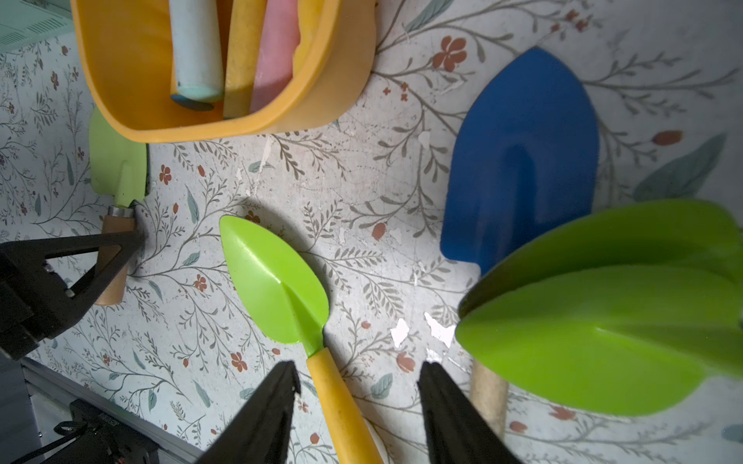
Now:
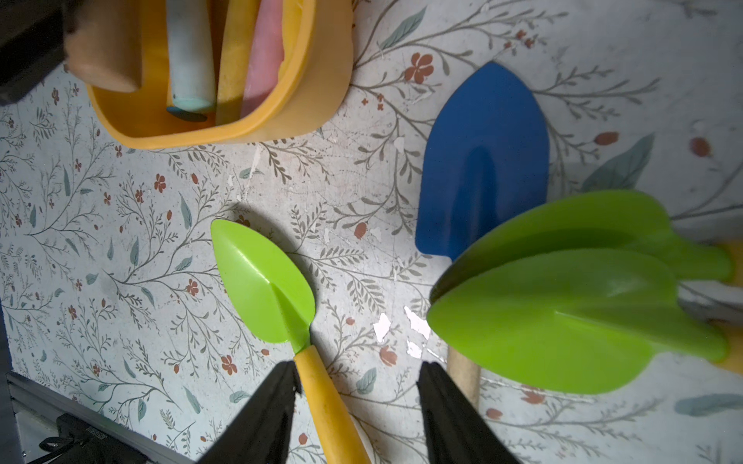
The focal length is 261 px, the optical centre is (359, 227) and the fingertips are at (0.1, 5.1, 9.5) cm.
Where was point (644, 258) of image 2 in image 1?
[705, 276]
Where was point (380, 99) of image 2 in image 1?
[404, 88]
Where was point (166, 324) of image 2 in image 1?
[175, 318]
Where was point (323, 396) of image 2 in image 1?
[336, 399]
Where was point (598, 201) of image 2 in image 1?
[656, 211]
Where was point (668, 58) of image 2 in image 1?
out of view
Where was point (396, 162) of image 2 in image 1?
[420, 158]
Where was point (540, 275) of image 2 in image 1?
[586, 291]
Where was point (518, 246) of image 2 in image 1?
[562, 259]
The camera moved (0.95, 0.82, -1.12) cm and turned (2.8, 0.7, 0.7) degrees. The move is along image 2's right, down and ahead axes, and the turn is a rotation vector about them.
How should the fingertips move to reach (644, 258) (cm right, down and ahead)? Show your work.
In image 1: (705, 276)
Lens distortion: small
Corrected for the turn = (705, 276) rotated by (-2.8, -0.7, -0.7) degrees = (700, 284)
Shift in x = 700 − 644 = 56 px
Pixels from centre = 700 − 359 = 341 px
Depth = (focal length × move right − pixels from centre × move ahead) / shift = (261 × 0.95 − 341 × (-1.12)) / 56 = (247.95 − (-381.92)) / 56 = 629.87 / 56 = 11.2 cm
Right of the camera = (x − centre x) × depth / focal length = (644 − 359) × 11.2 / 261 = 12.2 cm
Down from the camera = (y − centre y) × depth / focal length = (258 − 227) × 11.2 / 261 = 1.3 cm
Offset = (right, down, depth) − fingertips = (12.2, 1.3, 11.2) − (0.1, 5.1, 9.5) = (12.1, -3.8, 1.7) cm
Between the fingers? no
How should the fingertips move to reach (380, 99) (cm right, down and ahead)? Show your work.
In image 1: (404, 88)
Lens distortion: small
Corrected for the turn = (404, 88) rotated by (-2.8, -0.7, -0.7) degrees = (398, 104)
Shift in x = 398 − 380 = 18 px
Pixels from centre = 398 − 359 = 39 px
Depth = (focal length × move right − pixels from centre × move ahead) / shift = (261 × 0.95 − 39 × (-1.12)) / 18 = (247.95 − (-43.68)) / 18 = 291.63 / 18 = 16.2 cm
Right of the camera ≈ 1.3 cm
Down from the camera ≈ -7.4 cm
Offset = (right, down, depth) − fingertips = (1.3, -7.4, 16.2) − (0.1, 5.1, 9.5) = (1.2, -12.5, 6.7) cm
Between the fingers? no
